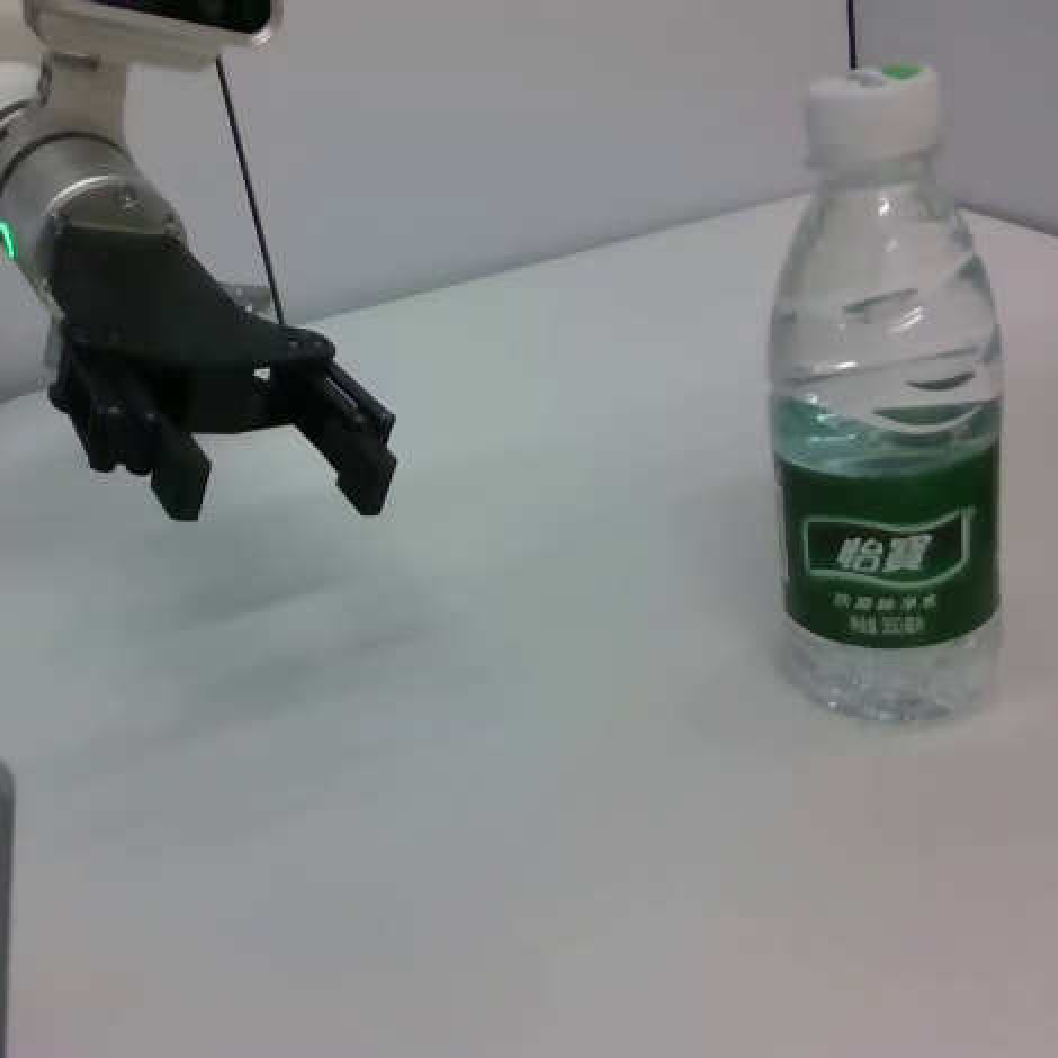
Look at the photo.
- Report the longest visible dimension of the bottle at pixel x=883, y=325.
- 17.9 cm.
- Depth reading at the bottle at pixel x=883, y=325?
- 35.0 cm.
